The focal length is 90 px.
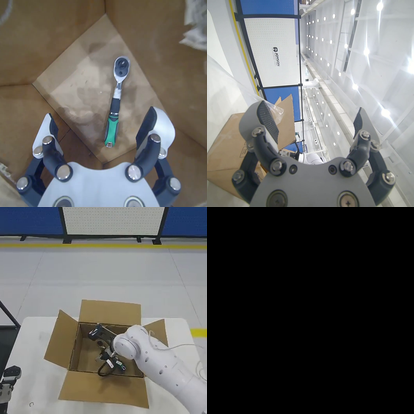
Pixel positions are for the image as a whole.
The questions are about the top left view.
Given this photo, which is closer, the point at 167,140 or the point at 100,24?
the point at 167,140

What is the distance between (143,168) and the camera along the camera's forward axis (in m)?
0.062

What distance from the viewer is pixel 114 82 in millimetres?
207

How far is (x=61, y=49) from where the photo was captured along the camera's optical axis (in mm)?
180

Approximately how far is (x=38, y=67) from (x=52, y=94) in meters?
0.068

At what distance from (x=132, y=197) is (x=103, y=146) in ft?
0.703

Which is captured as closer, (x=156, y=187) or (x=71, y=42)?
(x=156, y=187)

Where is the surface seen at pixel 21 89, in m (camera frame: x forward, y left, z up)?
(0.181, 0.163, 0.026)

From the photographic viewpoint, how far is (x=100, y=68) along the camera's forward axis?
0.654 ft

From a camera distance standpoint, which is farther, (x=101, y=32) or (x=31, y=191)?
(x=101, y=32)

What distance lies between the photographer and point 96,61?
19.5 cm

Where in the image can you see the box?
(157,23)

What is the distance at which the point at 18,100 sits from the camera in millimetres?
164

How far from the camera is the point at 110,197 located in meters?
0.054

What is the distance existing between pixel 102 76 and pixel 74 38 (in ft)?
0.299

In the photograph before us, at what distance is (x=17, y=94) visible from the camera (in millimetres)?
169

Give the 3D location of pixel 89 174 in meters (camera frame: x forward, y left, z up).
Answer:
(0.060, 0.009, -0.046)

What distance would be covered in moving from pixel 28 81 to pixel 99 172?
22.4 cm

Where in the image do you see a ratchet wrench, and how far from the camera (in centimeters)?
[116, 101], 19.8 centimeters
